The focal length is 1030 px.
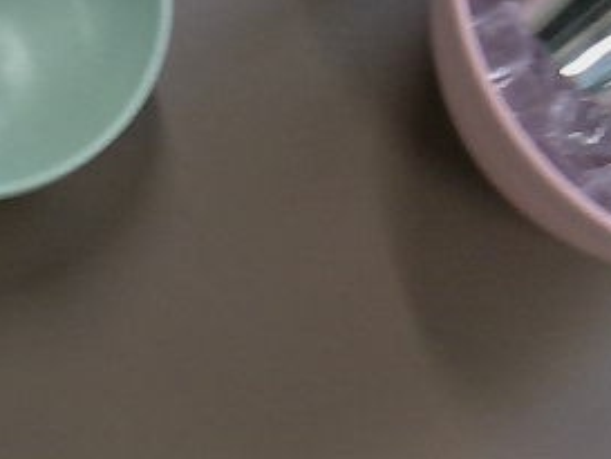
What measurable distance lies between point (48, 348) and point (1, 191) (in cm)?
6.3

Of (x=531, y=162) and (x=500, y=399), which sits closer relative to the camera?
(x=531, y=162)

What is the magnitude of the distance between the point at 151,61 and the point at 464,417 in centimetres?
17.4

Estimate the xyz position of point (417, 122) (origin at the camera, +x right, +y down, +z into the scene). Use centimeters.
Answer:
(4.3, -4.2, 41.8)

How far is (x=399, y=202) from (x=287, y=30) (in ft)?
0.268

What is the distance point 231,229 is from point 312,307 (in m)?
0.043

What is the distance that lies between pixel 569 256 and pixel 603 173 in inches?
1.66

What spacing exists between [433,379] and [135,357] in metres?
0.112

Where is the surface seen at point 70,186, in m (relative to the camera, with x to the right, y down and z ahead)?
(-0.090, -0.017, 0.394)

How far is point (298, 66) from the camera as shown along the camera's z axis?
41.6 centimetres

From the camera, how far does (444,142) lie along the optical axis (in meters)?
0.418

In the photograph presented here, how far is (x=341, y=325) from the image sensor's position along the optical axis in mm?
393

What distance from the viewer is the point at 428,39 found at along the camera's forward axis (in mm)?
431

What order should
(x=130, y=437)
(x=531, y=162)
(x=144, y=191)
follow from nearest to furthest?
(x=531, y=162) → (x=130, y=437) → (x=144, y=191)

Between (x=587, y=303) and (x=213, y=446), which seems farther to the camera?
(x=587, y=303)

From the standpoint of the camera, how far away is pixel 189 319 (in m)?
0.385

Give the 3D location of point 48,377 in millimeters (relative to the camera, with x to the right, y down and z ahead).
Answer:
(-95, 54, 372)

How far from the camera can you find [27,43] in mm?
398

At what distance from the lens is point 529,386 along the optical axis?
398 millimetres

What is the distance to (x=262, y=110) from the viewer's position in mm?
410

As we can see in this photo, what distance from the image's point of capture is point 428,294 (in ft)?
1.313

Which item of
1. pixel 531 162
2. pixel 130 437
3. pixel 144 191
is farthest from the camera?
pixel 144 191
